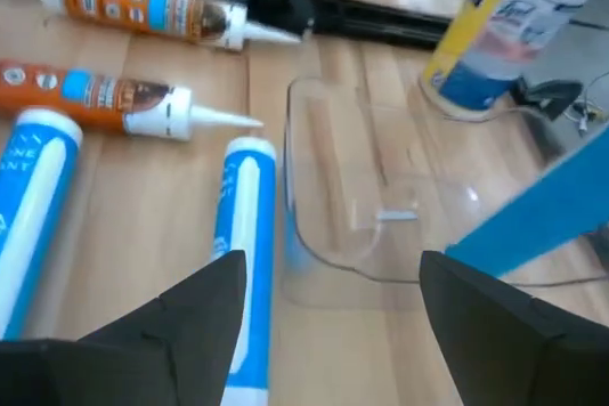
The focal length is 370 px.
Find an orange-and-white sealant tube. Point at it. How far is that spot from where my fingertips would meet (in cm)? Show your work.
Where the fingertips would meet: pixel (337, 264), depth ≈ 10.9 cm
Orange-and-white sealant tube: pixel (123, 105), depth ≈ 32.2 cm
Ahead = object depth - fingertip depth = 32.2 - 10.9 = 21.3 cm
Right of the fingertips ≈ -16.6 cm
Down from the fingertips ≈ -10.3 cm
Distance = √(ahead² + right² + down²) = √(21.3² + (-16.6)² + (-10.3)²) = 28.9 cm
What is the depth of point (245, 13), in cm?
43.0
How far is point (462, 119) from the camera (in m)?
0.484
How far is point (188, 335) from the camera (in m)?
0.064
